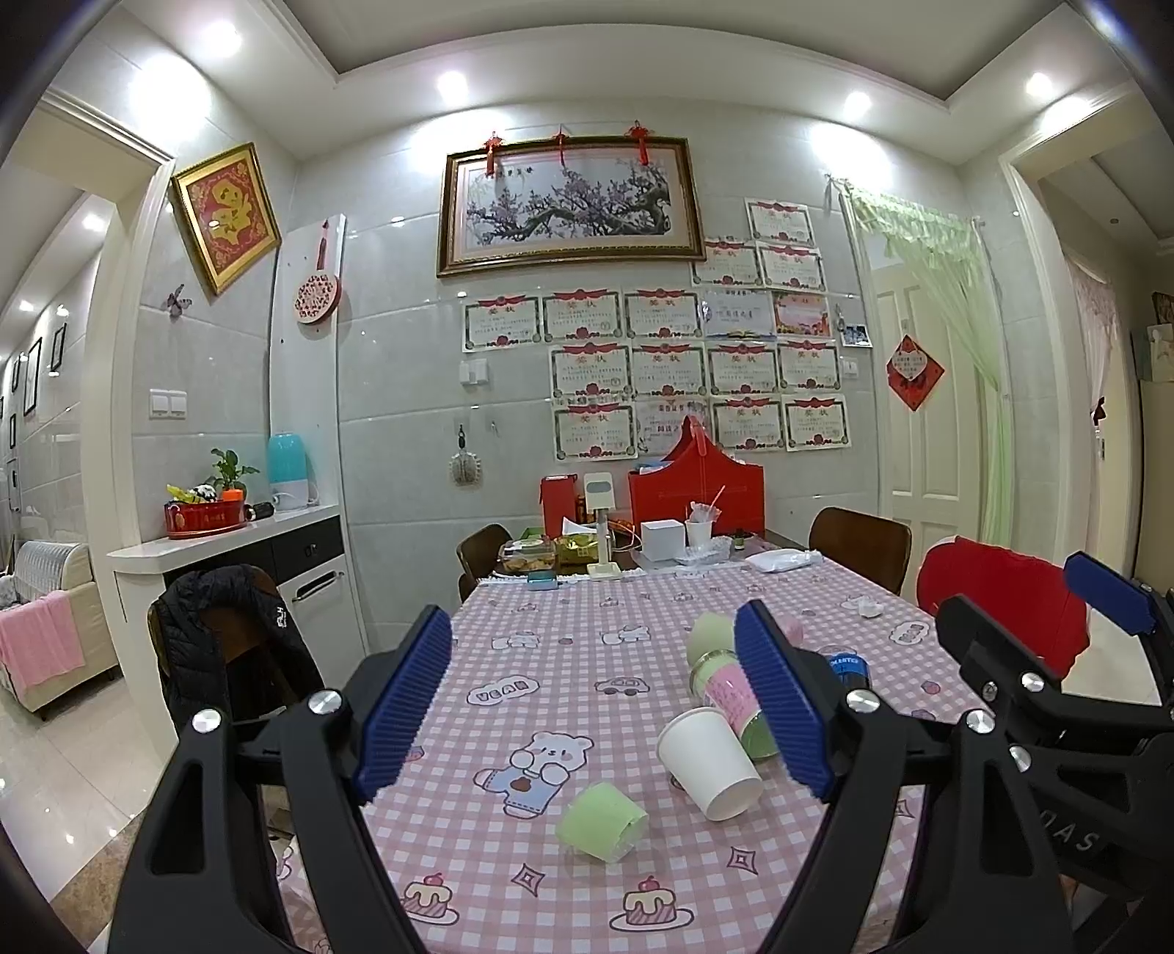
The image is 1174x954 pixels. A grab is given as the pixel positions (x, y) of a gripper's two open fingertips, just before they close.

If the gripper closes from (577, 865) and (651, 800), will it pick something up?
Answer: Yes

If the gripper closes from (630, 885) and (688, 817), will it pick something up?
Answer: No

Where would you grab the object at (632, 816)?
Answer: [[559, 817], [657, 839]]

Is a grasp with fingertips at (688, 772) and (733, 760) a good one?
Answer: No

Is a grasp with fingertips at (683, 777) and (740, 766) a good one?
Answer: No

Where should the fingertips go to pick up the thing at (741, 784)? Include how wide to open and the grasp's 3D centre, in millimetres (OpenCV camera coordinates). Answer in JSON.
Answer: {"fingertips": [[668, 779], [750, 753]], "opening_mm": 77, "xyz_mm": [101, 232, 322]}

